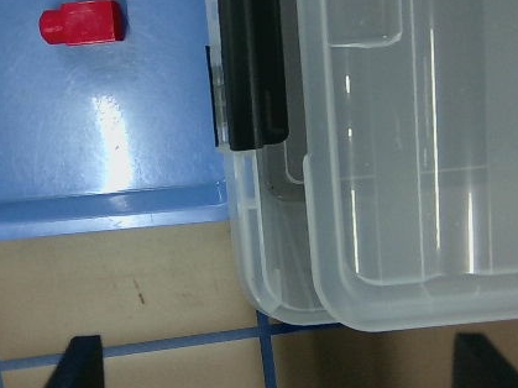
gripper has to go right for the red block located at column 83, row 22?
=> no
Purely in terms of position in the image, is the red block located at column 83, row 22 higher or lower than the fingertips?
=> The red block located at column 83, row 22 is higher in the image.
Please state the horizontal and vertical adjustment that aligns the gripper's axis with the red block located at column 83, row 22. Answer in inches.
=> You'd move 5.0 in to the left and 4.4 in up.
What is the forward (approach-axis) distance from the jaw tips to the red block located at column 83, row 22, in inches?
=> The red block located at column 83, row 22 is 11.1 in ahead.
